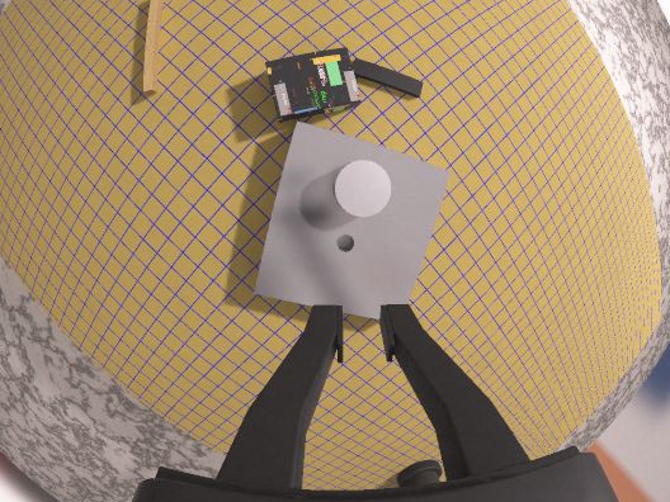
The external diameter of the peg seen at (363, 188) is 0.052 m.
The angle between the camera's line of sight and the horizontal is 74 deg.
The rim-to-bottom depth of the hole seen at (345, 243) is 0.018 m.
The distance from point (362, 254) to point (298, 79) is 0.184 m.
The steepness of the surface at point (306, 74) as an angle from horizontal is 0 deg.
